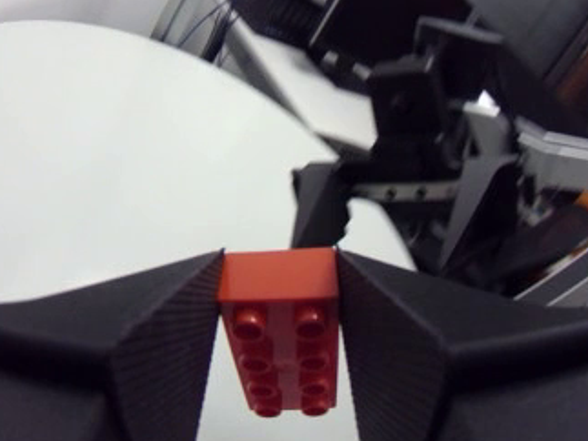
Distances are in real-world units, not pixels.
how far between point (101, 19) and point (527, 15)
No need to be exact. Answer: That's roughly 2261 mm.
Give a pixel on a red brick, and its distance along the optical axis in millimeters. If something is missing from the image, reply None. Answer: (286, 332), 110 mm
Can you measure point (587, 20) to point (60, 113)? No need to be exact. Answer: 2731 mm
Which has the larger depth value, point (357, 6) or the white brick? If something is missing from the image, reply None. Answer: None
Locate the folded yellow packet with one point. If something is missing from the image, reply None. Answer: None
